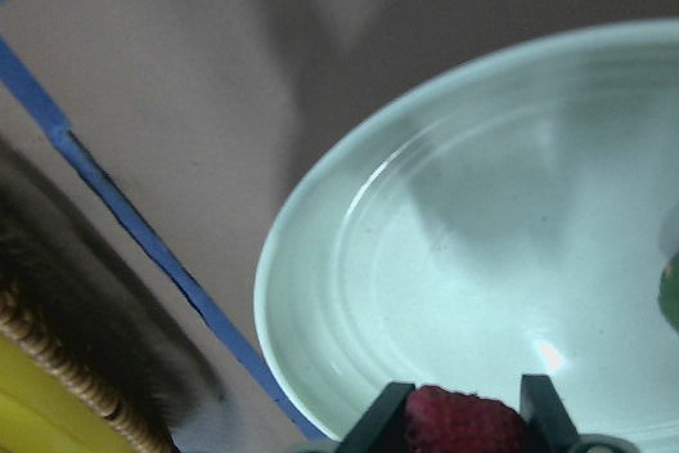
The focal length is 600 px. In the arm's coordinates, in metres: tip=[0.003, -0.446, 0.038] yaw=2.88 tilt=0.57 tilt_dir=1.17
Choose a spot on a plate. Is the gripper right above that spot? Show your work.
Plate: pixel (484, 237)
Spot straight below the gripper: (470, 304)
Error right in the picture: about 0.003 m
Error up in the picture: about 0.028 m
Picture right, in the arm's axes = (cos(yaw), sin(yaw)) = (cos(2.88), sin(2.88)) = (-0.966, 0.259)
Picture up, in the arm's axes = (-sin(yaw), cos(yaw)) = (-0.259, -0.966)
Move = error right * picture right + error up * picture up = 0.003 * (-0.966, 0.259) + 0.028 * (-0.259, -0.966) = (-0.010, -0.026) m
Goal = tip + move = (0.003, -0.446) + (-0.010, -0.026) = (-0.007, -0.472) m
Distance to move = sqrt((-0.010)^2 + (-0.026)^2) = 0.028 m
Lined up (within 0.02 m)? 0.028 >= 0.02, so no
